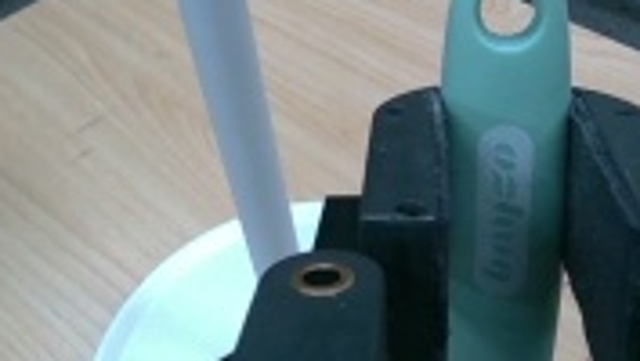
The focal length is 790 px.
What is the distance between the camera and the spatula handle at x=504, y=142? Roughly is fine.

Approx. 10 cm

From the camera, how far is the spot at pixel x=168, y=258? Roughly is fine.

Approx. 45 cm

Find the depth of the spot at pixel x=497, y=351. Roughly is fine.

Approx. 12 cm

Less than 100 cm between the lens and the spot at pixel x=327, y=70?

Yes

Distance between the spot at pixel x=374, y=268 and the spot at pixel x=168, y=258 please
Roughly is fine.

Approx. 39 cm

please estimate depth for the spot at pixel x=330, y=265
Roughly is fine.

Approx. 7 cm

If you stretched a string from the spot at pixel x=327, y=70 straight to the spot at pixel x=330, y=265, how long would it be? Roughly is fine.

Approx. 48 cm

